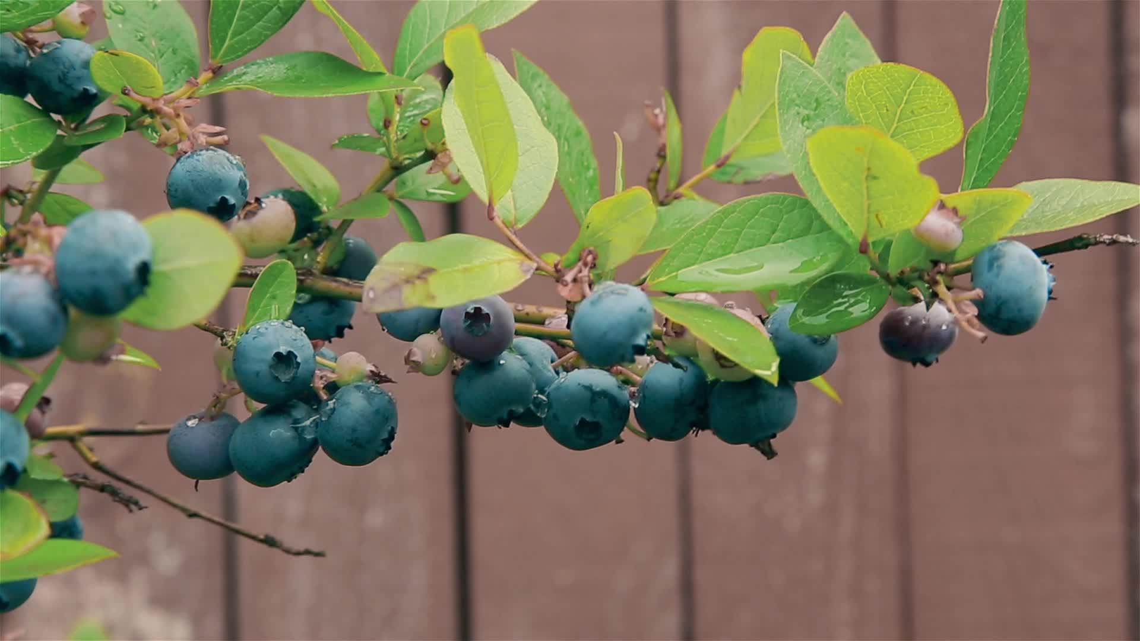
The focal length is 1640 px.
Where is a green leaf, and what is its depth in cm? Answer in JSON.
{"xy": [303, 76], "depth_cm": 28.0}
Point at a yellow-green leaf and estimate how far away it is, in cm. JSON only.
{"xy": [870, 180], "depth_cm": 23.8}
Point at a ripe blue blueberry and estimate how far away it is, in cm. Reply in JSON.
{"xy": [104, 262], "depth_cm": 20.8}
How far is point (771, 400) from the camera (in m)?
0.270
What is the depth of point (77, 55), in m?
0.281
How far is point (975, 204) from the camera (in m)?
0.246
